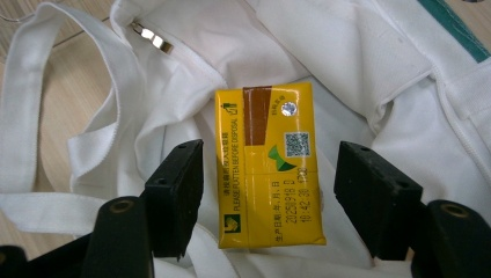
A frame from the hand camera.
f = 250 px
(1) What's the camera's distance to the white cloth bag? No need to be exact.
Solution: The camera is 16 centimetres from the white cloth bag.
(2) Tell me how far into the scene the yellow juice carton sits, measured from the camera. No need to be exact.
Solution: Around 10 centimetres.
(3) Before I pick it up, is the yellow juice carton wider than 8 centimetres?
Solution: No.
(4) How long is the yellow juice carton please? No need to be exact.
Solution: Roughly 6 centimetres at its longest.
